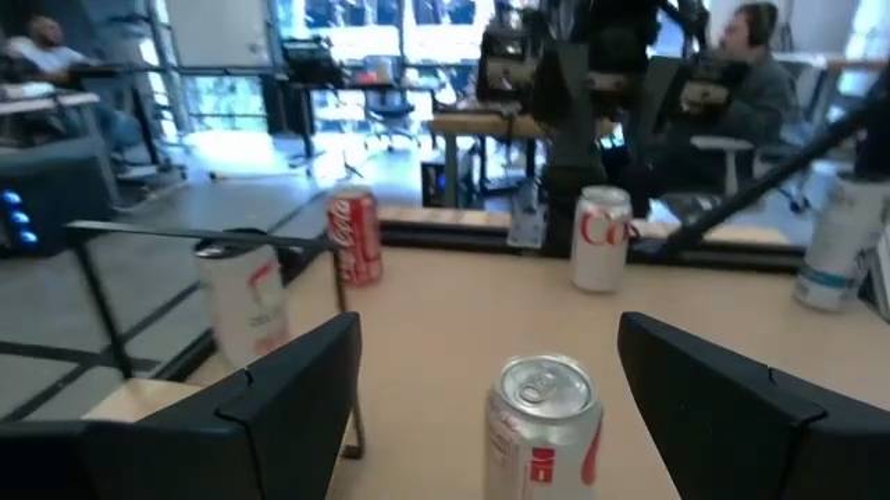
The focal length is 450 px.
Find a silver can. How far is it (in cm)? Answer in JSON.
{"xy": [851, 222], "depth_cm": 47.9}
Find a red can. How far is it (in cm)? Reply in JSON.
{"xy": [353, 224], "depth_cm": 56.2}
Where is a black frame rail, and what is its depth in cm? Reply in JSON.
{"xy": [81, 229], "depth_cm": 32.0}
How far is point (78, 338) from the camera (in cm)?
193.2
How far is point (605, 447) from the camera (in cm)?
36.1
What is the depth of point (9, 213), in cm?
257.8
